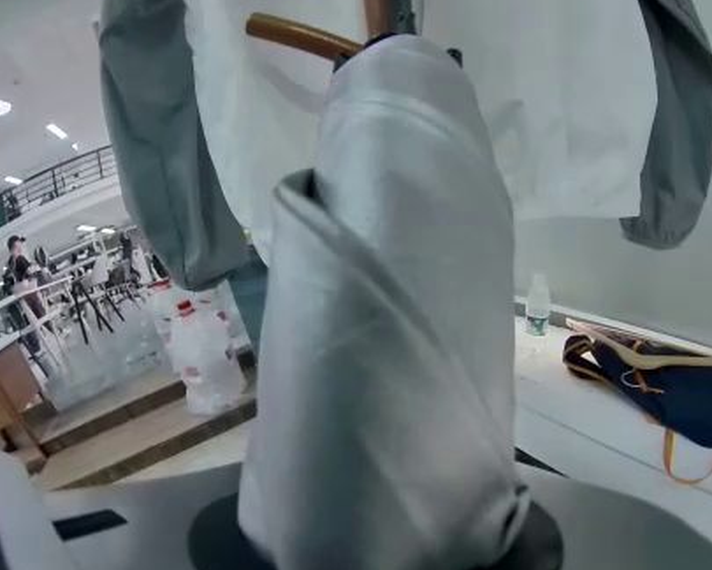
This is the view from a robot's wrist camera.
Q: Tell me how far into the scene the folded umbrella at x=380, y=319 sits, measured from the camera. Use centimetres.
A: about 6.5 centimetres
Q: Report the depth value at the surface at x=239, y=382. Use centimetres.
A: about 117.8 centimetres
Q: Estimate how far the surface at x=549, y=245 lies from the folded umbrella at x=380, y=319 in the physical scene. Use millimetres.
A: about 858 millimetres
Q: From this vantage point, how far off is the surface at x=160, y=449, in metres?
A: about 0.878 metres
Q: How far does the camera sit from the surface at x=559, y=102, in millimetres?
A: about 158 millimetres
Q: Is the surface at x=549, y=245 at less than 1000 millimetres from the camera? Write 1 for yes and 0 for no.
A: 1
